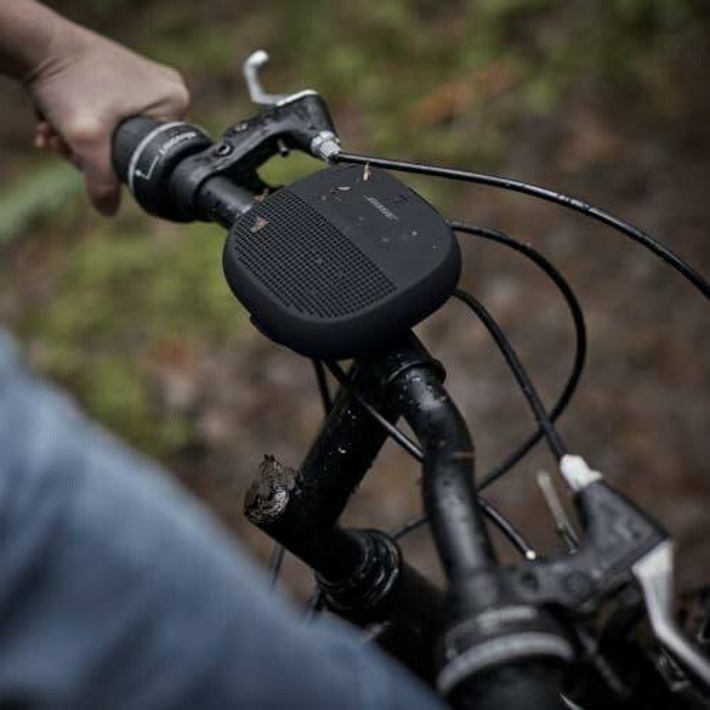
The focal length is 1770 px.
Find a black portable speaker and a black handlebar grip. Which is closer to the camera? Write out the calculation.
Black portable speaker: at (341, 261), depth ~ 74.3 cm
Black handlebar grip: at (155, 161), depth ~ 85.6 cm
Compare the depths: 74.3 < 85.6
Closer: black portable speaker
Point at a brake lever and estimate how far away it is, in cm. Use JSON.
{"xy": [259, 139], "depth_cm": 84.3}
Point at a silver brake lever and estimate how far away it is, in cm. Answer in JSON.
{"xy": [259, 88], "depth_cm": 88.5}
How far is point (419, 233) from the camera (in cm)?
74.9
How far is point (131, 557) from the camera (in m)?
0.586
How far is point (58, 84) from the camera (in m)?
0.920
